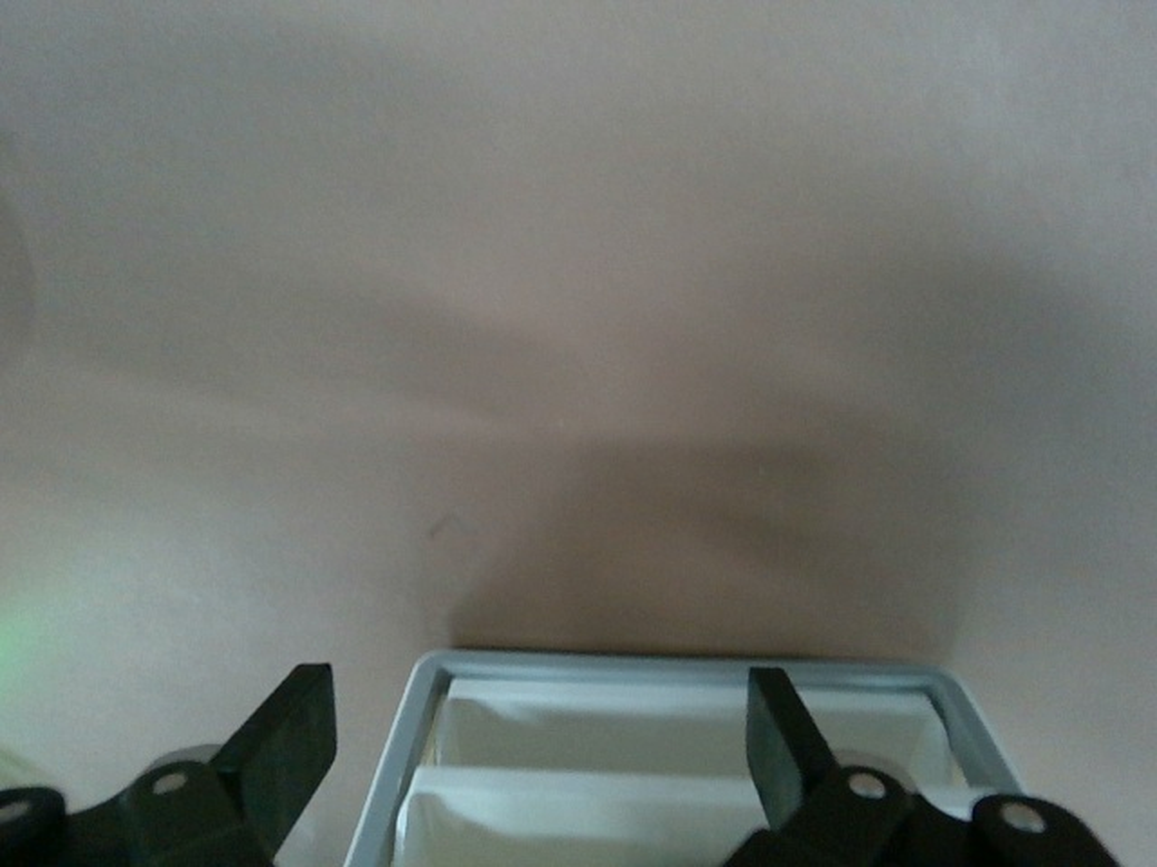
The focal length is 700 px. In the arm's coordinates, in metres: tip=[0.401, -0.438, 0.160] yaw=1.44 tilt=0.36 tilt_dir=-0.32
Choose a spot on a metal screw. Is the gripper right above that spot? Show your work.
Metal screw: pixel (1018, 813)
Going straight down, the gripper lands at: (585, 418)
Error right in the image ~ 0.075 m
Error up in the image ~ 0.037 m (measured parallel to the ground, though from here the point appears below the landing spot)
Image right, in the arm's axes = (cos(yaw), sin(yaw)) = (cos(1.44), sin(1.44)) = (0.130, 0.991)
Image up, in the arm's axes = (-sin(yaw), cos(yaw)) = (-0.991, 0.130)
Move = error right * image right + error up * image up = 0.075 * (0.130, 0.991) + 0.037 * (-0.991, 0.130) = (-0.027, 0.079) m
Target = tip + move = (0.401, -0.438) + (-0.027, 0.079) = (0.374, -0.359) m
Distance to move = sqrt((-0.027)**2 + 0.079**2) = 0.083 m
Lined up (within 0.02 m)? 0.083 >= 0.02, so no
